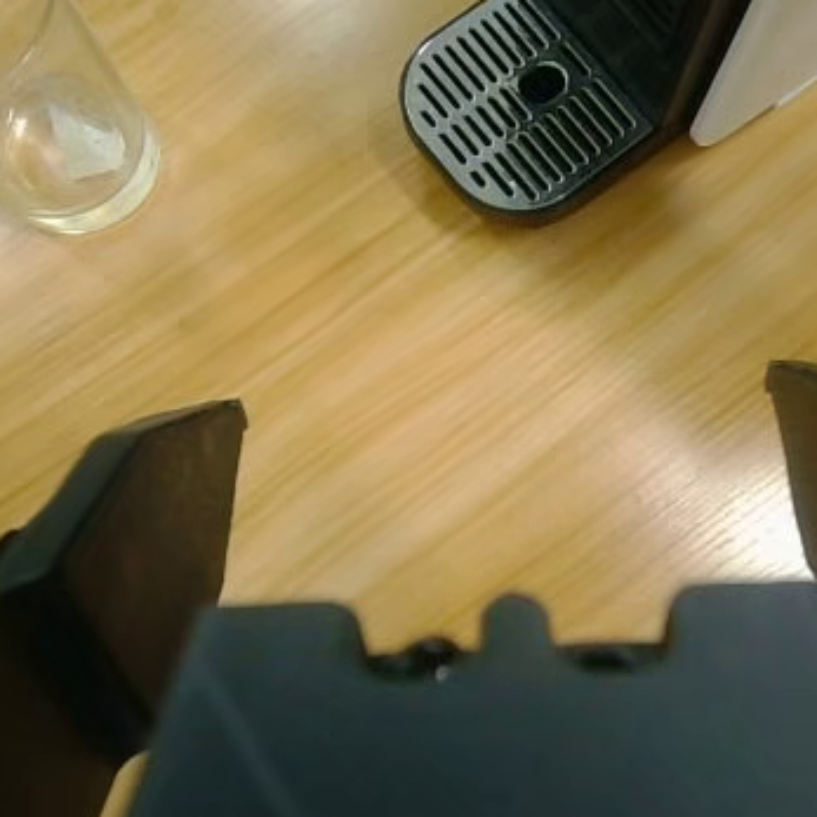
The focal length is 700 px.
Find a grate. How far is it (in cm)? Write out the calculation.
Location: (509, 102)
Edges: (445, 29), (581, 185)
Size in the image = √((581 − 445)² + (185 − 29)²) = 207 px
Physical size ≈ 8.0 cm
Depth = focal length × physical size ÷ size in the image = 700 × 8.0 ÷ 207 = 27.1 cm
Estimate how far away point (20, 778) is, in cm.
7.1
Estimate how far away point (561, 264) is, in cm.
28.1
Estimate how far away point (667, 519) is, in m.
0.267
